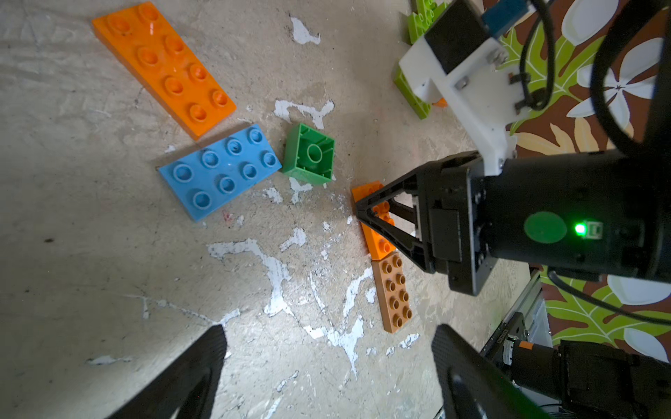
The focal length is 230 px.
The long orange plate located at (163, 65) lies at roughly 12.7 centimetres from the camera.
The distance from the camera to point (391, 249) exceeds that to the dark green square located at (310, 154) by 4.5 centimetres.
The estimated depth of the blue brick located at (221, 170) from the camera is 13.9 centimetres.
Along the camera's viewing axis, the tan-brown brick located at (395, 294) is 22.5 centimetres out.
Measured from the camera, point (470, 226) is 11.8 centimetres away.
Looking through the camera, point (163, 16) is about 13.8 centimetres away.
